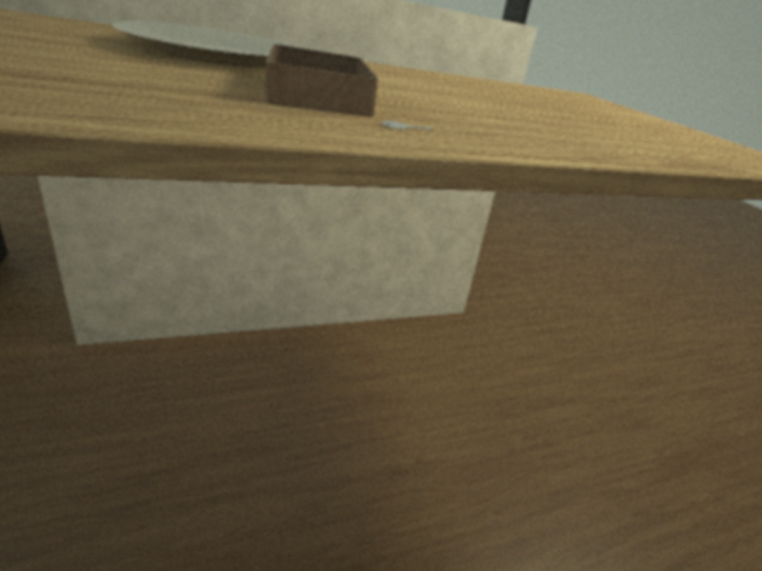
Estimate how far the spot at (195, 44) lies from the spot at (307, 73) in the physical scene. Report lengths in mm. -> about 383 mm
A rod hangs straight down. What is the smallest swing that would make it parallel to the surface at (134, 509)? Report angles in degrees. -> about 90 degrees
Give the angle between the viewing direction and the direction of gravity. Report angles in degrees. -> about 58 degrees
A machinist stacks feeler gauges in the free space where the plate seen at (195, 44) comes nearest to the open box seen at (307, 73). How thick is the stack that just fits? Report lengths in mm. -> about 8 mm
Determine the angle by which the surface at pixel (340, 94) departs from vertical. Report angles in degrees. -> about 0 degrees
